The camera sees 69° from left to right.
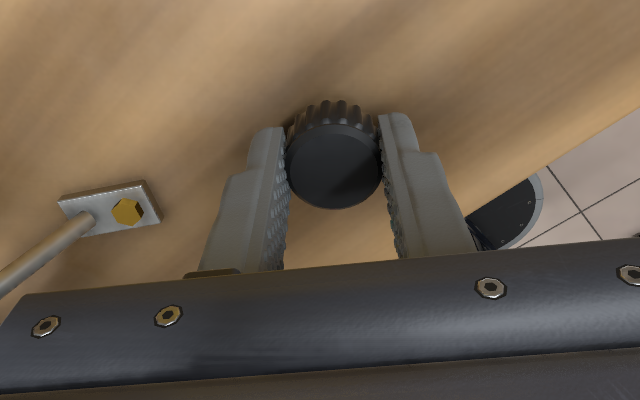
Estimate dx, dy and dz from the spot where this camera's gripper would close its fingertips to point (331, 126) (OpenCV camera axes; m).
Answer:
(-0.001, -0.003, -0.023)

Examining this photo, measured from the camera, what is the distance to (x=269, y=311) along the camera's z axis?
0.07 meters

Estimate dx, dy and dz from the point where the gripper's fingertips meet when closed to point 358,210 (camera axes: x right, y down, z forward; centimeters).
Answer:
(1.2, 2.4, 3.4)

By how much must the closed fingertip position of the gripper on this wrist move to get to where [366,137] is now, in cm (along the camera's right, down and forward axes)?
(1.0, 0.0, -2.1)

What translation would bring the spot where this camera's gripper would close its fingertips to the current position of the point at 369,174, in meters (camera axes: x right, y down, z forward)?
(0.011, 0.011, -0.015)

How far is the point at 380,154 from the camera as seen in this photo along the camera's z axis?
14.6cm

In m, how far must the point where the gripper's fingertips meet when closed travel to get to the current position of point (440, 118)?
0.04

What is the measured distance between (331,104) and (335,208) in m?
0.04

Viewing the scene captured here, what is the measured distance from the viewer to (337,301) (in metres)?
0.07

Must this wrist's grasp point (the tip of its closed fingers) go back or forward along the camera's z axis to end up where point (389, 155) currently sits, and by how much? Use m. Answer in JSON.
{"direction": "back", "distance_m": 0.030}

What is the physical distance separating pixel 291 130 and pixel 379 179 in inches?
1.35

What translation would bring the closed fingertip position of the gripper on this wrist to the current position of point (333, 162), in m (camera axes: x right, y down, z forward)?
(0.000, 0.007, -0.017)

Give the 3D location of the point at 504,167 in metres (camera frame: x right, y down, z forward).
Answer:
(0.073, -0.013, 0.184)

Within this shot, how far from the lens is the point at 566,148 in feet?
0.59

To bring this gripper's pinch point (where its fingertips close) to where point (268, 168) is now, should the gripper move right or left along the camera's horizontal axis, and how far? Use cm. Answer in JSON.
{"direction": "left", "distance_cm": 2.0}

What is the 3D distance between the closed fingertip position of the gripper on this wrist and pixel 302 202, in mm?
40

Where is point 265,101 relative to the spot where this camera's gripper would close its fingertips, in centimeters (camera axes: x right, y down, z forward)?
(-2.4, -1.7, 0.6)

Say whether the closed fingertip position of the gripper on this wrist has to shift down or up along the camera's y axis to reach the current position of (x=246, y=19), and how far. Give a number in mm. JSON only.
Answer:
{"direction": "up", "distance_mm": 40}

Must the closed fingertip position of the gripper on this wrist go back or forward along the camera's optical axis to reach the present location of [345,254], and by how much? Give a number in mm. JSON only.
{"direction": "forward", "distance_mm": 48}

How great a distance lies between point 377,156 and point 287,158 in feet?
0.09
